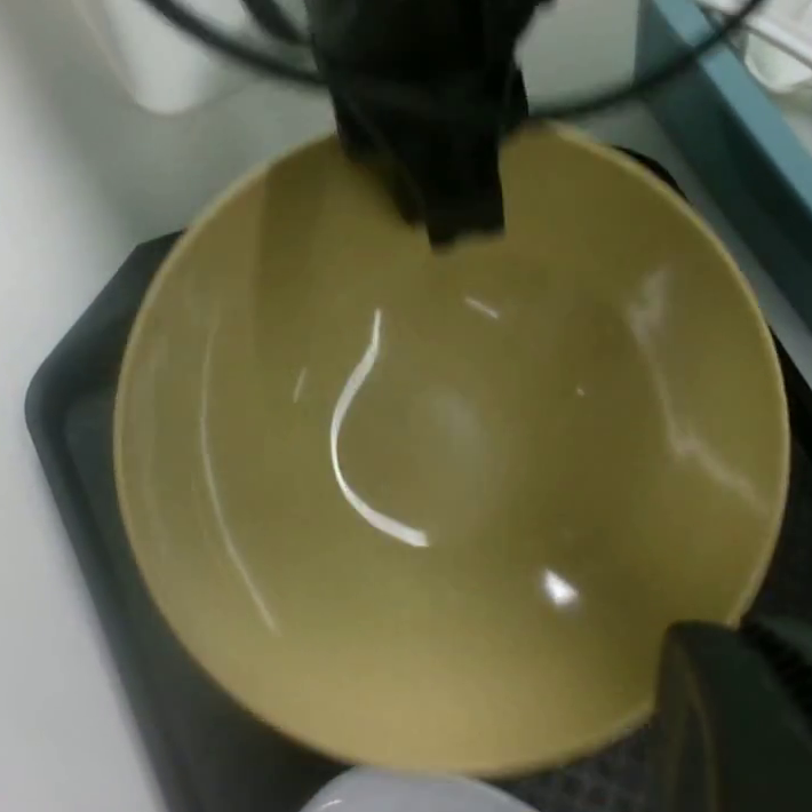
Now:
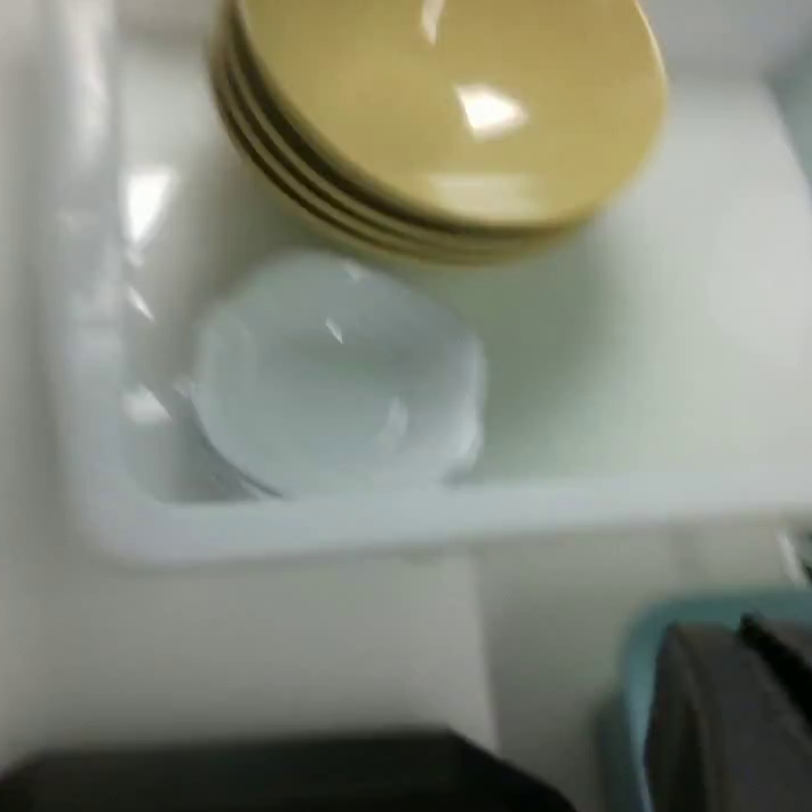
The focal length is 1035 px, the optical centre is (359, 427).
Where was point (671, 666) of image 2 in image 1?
on the gripper
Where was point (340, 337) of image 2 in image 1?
out of view
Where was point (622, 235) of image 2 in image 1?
out of view
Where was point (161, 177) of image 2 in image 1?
out of view
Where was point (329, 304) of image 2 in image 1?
out of view
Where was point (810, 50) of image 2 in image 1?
out of view
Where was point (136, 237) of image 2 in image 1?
out of view
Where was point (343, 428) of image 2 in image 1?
out of view
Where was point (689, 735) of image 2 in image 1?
on the gripper
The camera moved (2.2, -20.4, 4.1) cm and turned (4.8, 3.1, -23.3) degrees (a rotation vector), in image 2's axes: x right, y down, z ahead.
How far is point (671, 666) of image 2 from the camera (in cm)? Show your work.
In image 1: it moves with the camera, so can't triangulate
Estimated depth ≈ 10.5 cm
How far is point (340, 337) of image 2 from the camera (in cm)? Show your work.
In image 1: out of view, so can't triangulate
Estimated depth ≈ 46.2 cm
